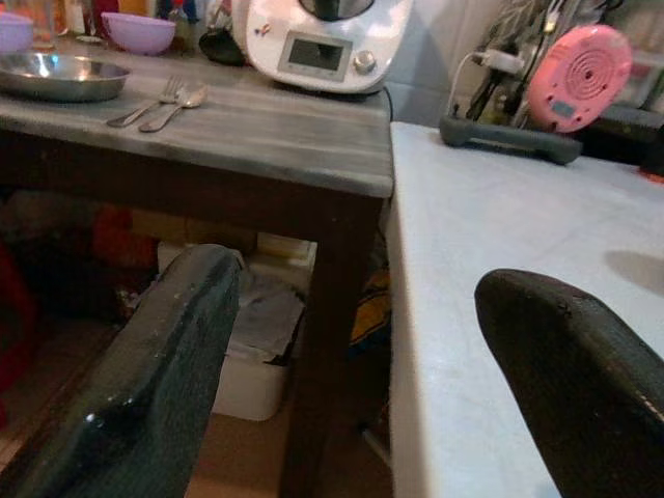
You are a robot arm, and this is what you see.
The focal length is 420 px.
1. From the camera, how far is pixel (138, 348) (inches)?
2.4 inches
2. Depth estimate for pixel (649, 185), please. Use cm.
59.9 centimetres
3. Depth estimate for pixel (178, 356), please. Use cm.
6.4 centimetres
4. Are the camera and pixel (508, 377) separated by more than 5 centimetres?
yes
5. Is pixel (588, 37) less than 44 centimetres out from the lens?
no
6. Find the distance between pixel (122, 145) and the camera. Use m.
0.414 metres
